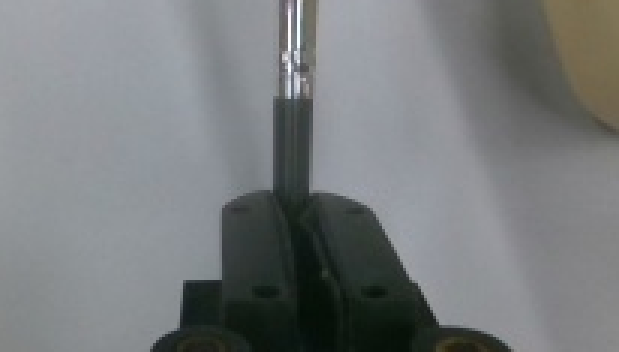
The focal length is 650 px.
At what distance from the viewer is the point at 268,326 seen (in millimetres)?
76

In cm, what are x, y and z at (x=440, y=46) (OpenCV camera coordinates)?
(3.0, -3.0, 15.7)

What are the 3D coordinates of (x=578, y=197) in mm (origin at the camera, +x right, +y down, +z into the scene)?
(61, 5, 158)

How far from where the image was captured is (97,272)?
147 mm

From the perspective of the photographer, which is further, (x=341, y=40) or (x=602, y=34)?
(x=341, y=40)

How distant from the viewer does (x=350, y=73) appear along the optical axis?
0.155 m

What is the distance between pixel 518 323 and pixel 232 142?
0.078 m

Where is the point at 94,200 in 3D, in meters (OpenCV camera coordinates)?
(-0.050, 0.006, 0.148)

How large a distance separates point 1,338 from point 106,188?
0.043 m

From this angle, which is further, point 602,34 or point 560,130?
point 560,130

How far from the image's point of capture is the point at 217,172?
15.1cm

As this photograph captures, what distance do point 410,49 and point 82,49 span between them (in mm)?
77

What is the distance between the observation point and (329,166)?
0.154 meters

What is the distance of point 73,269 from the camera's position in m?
0.146

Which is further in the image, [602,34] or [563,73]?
[563,73]

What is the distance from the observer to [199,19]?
15.3 centimetres

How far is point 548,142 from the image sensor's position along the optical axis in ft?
0.518

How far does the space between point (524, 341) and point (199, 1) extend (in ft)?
0.357

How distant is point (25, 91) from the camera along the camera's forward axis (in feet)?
0.486

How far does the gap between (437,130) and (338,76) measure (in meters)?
0.026

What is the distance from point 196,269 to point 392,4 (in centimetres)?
7.7
